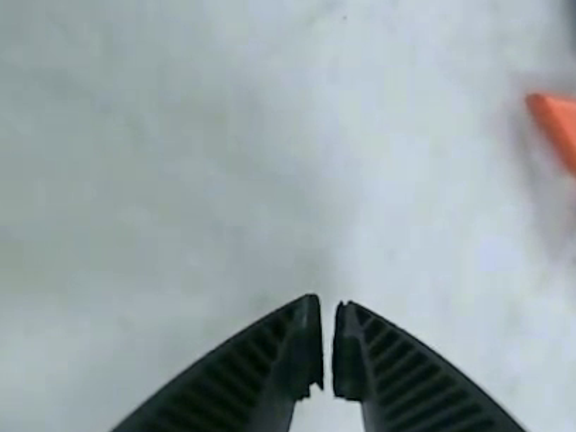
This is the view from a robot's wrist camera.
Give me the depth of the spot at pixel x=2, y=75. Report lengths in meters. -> 0.124 metres
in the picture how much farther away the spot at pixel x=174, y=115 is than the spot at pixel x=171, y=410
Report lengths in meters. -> 0.030 metres
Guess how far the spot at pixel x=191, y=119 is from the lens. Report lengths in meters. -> 0.125 metres
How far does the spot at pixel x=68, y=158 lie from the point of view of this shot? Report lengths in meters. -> 0.129 metres
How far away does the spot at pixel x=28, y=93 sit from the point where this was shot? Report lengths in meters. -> 0.125 metres
